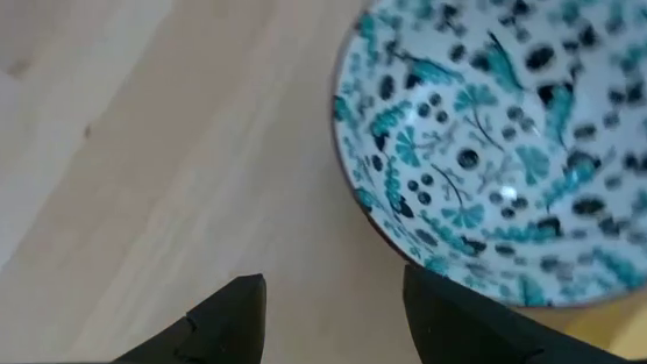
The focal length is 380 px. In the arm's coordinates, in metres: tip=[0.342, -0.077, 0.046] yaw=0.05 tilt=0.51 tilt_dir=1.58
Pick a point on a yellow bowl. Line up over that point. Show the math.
Yellow bowl: pixel (637, 329)
Where the gripper would land: (317, 278)
Offset right in the picture ~ 0.132 m
Offset up in the picture ~ -0.023 m
Picture right, in the arm's axes = (cos(yaw), sin(yaw)) = (cos(0.05), sin(0.05)) = (0.999, 0.050)
Picture up, in the arm's axes = (-sin(yaw), cos(yaw)) = (-0.050, 0.999)
Move = offset right * picture right + offset up * picture up = 0.132 * (0.999, 0.050) + (-0.023) * (-0.050, 0.999) = (0.133, -0.016) m
New position = tip + move = (0.342, -0.077) + (0.133, -0.016) = (0.475, -0.093) m
Distance to move = sqrt(0.133**2 + (-0.016)**2) = 0.134 m
Lined up before the move (within 0.02 m)? 0.134 >= 0.02, so no
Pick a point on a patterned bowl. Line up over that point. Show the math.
Patterned bowl: pixel (514, 151)
Where the gripper would land: (317, 278)
Offset right in the picture ~ 0.084 m
Offset up in the picture ~ 0.053 m
Picture right, in the arm's axes = (cos(yaw), sin(yaw)) = (cos(0.05), sin(0.05)) = (0.999, 0.050)
Picture up, in the arm's axes = (-sin(yaw), cos(yaw)) = (-0.050, 0.999)
Move = offset right * picture right + offset up * picture up = 0.084 * (0.999, 0.050) + 0.053 * (-0.050, 0.999) = (0.081, 0.057) m
New position = tip + move = (0.342, -0.077) + (0.081, 0.057) = (0.423, -0.020) m
Distance to move = sqrt(0.081**2 + 0.057**2) = 0.099 m
Lined up before the move (within 0.02 m)? 0.099 >= 0.02, so no
